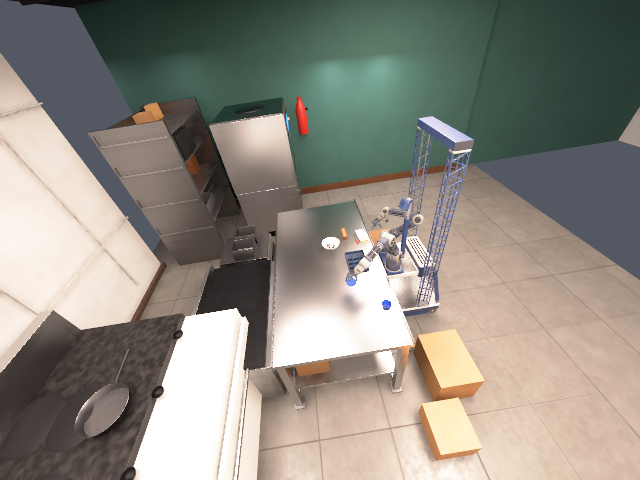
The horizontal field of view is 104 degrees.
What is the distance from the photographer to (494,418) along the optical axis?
205.8cm

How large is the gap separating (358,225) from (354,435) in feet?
6.30

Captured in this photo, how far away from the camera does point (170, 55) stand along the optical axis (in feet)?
11.84

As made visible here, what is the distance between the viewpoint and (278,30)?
11.697ft

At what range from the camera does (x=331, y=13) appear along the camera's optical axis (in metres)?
3.51

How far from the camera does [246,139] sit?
10.630ft

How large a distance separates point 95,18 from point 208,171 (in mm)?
2289

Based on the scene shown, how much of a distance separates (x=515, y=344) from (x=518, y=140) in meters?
4.60

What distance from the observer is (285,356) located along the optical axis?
1.74 metres

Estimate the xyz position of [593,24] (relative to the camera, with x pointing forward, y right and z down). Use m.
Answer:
(4.010, 4.391, -3.460)

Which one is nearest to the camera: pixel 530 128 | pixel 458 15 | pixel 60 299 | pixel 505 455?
pixel 505 455

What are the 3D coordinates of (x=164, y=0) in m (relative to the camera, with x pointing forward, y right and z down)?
(3.253, -2.025, -3.119)

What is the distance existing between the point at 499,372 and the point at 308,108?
438.0cm

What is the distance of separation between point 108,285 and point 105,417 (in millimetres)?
1875

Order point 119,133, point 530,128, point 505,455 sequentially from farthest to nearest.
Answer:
point 530,128, point 119,133, point 505,455

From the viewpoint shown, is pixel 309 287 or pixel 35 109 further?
pixel 35 109

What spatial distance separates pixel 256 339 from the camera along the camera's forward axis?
84.61 inches

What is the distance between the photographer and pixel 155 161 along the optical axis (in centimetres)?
291.8

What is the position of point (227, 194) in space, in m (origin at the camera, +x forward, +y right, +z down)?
(4.630, -1.715, -0.844)

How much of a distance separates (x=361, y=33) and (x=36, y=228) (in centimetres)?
457.6

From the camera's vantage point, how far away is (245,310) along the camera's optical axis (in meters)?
2.39

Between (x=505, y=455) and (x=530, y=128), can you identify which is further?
(x=530, y=128)
